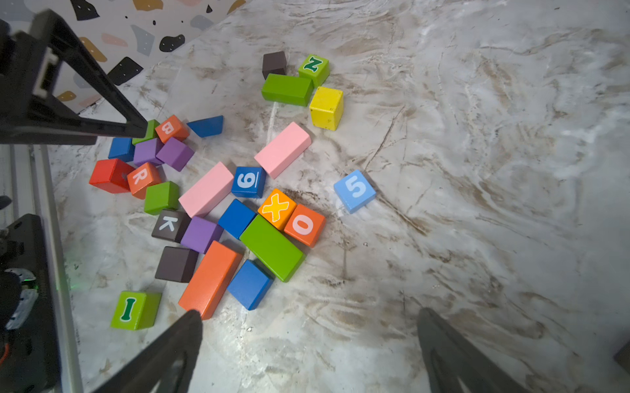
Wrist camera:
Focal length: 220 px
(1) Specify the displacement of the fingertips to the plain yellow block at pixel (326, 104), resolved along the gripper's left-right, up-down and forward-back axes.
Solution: Right: 1.5 centimeters, up: 6.4 centimeters, forward: 18.6 centimeters.
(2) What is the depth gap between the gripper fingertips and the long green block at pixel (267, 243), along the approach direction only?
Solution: About 10.2 centimeters.
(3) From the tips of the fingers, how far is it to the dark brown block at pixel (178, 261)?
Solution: About 17.4 centimeters.
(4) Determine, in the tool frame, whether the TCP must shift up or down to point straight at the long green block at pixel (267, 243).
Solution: Down.
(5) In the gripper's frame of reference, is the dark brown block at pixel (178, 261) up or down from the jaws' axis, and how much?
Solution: Down: 6.1 centimeters.
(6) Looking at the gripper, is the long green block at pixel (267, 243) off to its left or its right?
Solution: Left.
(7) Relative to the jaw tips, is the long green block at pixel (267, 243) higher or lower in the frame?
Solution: Higher.
